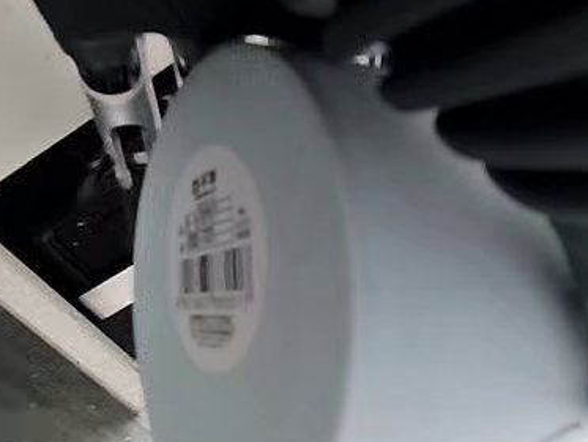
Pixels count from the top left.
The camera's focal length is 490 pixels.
The surface at (5,164) sits 86.6 cm from the camera.
The camera is separated from the surface at (161,136) by 10.7 cm.
The camera depth at the surface at (194,368) is 9.2 cm.
From the viewpoint of this photo, the surface at (207,378) is 8.8 cm away.
From the viewpoint of this photo, the surface at (235,172) is 8.4 cm away.
